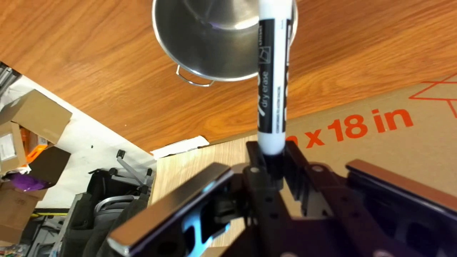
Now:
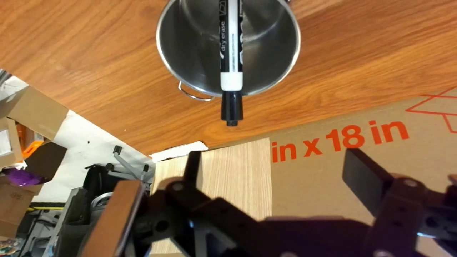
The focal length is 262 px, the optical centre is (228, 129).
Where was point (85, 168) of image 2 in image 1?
[89, 173]
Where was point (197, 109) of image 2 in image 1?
[197, 101]
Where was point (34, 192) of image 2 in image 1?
[38, 198]
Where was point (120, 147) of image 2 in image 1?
[123, 152]
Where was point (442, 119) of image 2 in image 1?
[447, 105]
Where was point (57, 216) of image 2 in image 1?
[61, 222]
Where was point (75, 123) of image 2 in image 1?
[79, 127]
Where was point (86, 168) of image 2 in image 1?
[90, 173]
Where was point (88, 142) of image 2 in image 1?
[92, 146]
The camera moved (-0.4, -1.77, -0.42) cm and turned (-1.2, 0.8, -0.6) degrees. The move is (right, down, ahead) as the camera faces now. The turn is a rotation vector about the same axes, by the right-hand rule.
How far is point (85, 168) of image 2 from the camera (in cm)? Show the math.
Same point in image 1: (89, 173)
Lens distortion: small
With the camera's turn undone = (89, 173) rotated by (1.2, -0.8, 0.6) degrees = (84, 166)
Parallax in y = 166 - 168 = -2 px, too small to triangulate
Depth: about 221.2 cm
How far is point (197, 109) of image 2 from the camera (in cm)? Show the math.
Same point in image 1: (197, 101)
Lens distortion: small
With the camera's turn undone = (197, 101) rotated by (1.2, -0.8, 0.6) degrees = (194, 95)
Parallax in y = 95 - 109 = -14 px
Pixels from centre = 95 - 129 = -34 px
Depth = (focal length * move down - pixels from centre * move ahead) / parallax = (262 * (-1.77) - (-34) * (-0.42)) / (-14) = (-463.74 - 14.28) / (-14) = -478.02 / (-14) = 34.1 cm
